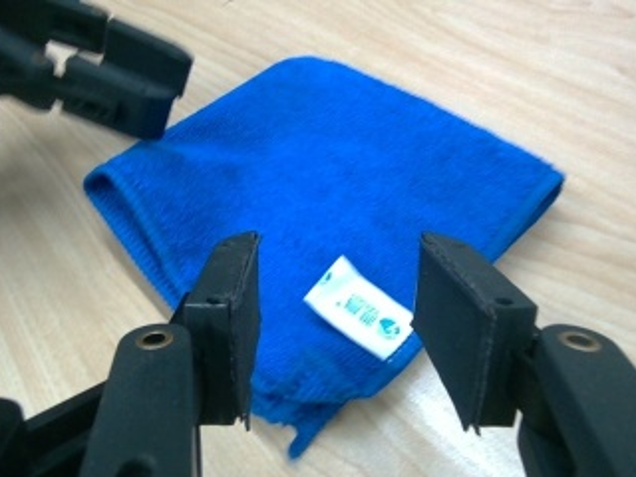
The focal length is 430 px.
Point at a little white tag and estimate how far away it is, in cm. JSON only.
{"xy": [346, 301], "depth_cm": 14.7}
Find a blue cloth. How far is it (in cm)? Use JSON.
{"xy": [320, 161], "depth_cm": 20.0}
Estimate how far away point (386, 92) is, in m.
0.21
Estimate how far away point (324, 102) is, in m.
0.21
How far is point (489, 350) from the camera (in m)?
0.07
